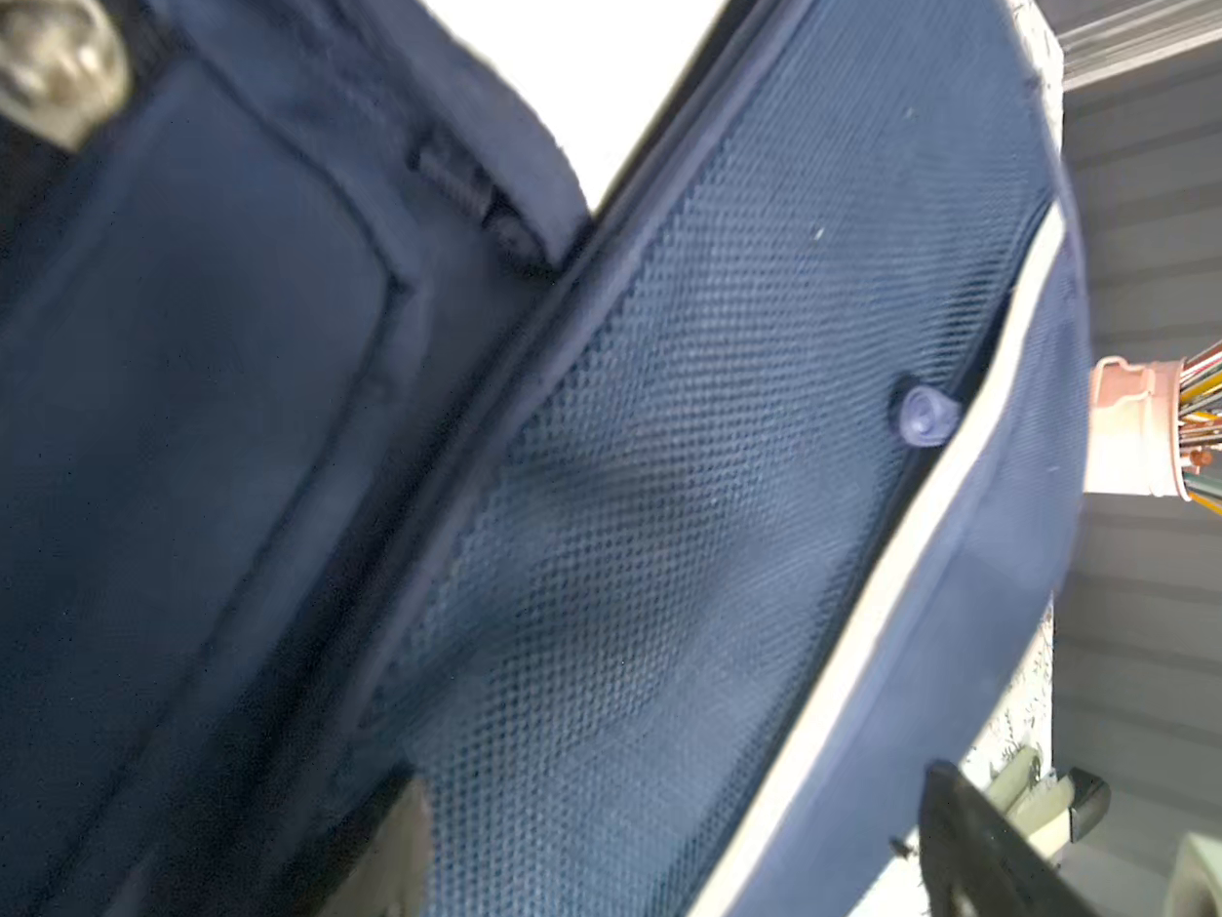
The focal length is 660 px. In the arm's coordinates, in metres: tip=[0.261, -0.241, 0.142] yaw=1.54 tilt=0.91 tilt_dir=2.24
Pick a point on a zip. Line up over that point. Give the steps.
Zip: at (67, 50)
Where the gripper would land: (572, 759)
Error right in the image ≈ -0.067 m
Error up in the image ≈ 0.084 m
Image right, in the arm's axes = (cos(yaw), sin(yaw)) = (cos(1.54), sin(1.54)) = (0.031, 1.000)
Image up, in the arm's axes = (-sin(yaw), cos(yaw)) = (-1.000, 0.031)
Move = error right × image right + error up × image up = -0.067 × (0.031, 1.000) + 0.084 × (-1.000, 0.031) = (-0.086, -0.064) m
Target = tip + move = (0.261, -0.241) + (-0.086, -0.064) = (0.175, -0.305) m
Length of the move = √((-0.086)² + (-0.064)²) = 0.107 m
Already lined up (within 0.02 m)? 0.107 ≥ 0.02, so no
